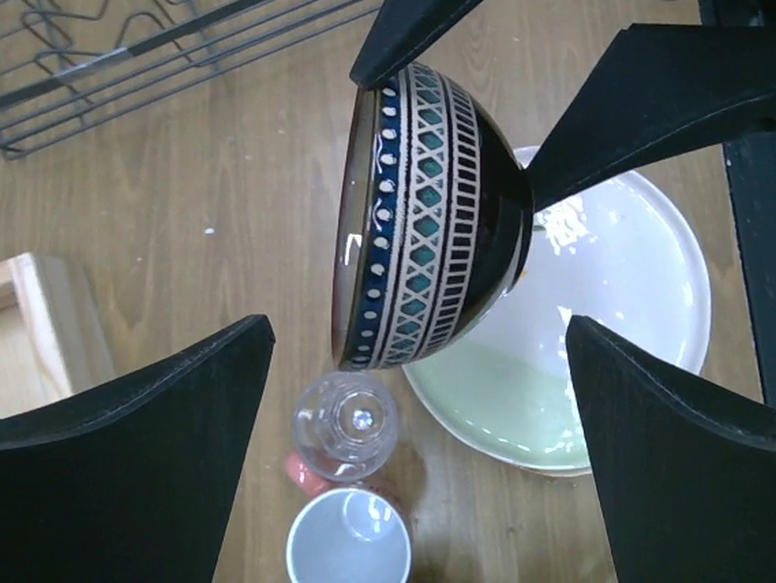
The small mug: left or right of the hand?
I'm going with left.

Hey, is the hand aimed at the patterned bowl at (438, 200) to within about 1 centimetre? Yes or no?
no

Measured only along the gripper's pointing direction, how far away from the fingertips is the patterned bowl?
I'd say 2.5 centimetres.

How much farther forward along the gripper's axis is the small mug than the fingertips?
Around 0.7 centimetres to go.

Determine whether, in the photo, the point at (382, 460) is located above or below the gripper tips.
The point at (382, 460) appears below the gripper tips in the photo.

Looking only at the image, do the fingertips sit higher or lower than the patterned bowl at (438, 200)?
In the image, the fingertips appear lower than the patterned bowl at (438, 200).

